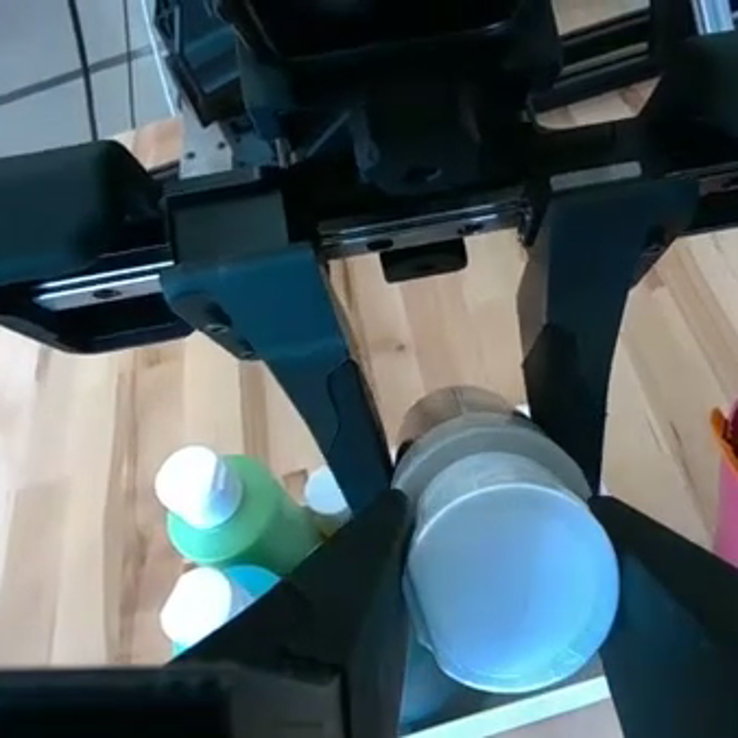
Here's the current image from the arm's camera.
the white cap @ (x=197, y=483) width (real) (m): 0.034
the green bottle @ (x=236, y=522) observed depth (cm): 28.7
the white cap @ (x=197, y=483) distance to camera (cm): 27.3
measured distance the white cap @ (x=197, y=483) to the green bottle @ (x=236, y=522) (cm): 2.5
